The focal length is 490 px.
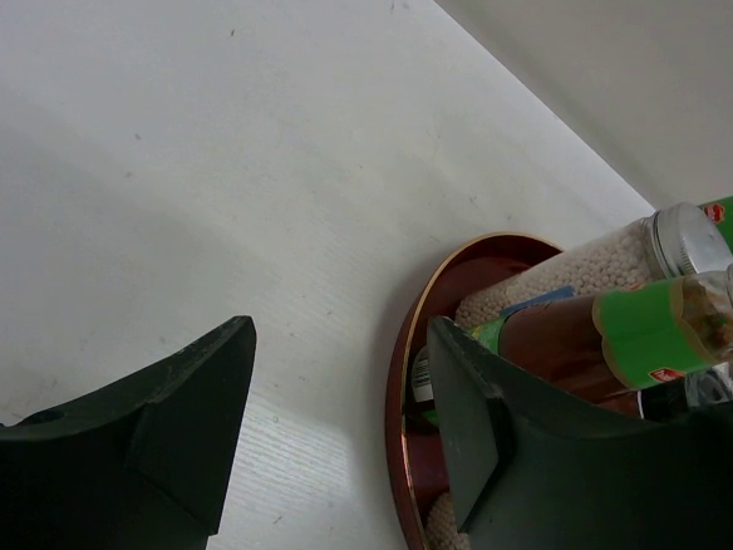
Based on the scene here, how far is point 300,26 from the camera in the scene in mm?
358

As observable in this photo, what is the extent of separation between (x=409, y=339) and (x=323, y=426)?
0.067 meters

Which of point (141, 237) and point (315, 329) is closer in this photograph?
point (141, 237)

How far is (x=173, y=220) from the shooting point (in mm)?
249

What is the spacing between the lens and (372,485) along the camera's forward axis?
0.260 m

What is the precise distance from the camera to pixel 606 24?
19.55 inches

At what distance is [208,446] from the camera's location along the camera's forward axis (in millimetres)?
107

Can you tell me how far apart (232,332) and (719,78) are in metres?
0.593

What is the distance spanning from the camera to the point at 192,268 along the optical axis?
246 millimetres

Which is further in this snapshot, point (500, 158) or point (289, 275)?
point (500, 158)

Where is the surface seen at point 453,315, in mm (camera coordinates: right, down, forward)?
(59, 28, 335)

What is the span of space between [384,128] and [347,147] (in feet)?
0.154

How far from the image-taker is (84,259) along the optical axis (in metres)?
0.218

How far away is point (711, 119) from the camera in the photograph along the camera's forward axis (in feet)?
1.787

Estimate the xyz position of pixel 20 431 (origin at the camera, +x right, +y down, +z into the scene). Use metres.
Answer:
(-0.046, 0.021, 0.064)

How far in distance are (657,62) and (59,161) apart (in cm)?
55.7

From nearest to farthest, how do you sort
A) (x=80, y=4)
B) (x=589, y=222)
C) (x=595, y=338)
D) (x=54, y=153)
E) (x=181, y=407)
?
1. (x=181, y=407)
2. (x=595, y=338)
3. (x=54, y=153)
4. (x=80, y=4)
5. (x=589, y=222)

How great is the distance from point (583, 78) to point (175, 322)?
20.49 inches

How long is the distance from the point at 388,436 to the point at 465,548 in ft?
0.562

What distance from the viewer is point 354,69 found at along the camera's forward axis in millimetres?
375

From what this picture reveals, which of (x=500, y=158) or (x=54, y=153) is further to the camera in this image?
(x=500, y=158)

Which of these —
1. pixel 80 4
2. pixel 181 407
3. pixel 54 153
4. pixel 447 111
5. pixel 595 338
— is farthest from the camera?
pixel 447 111

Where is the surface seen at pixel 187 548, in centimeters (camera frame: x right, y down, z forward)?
(-3.5, 5.4, 9.5)
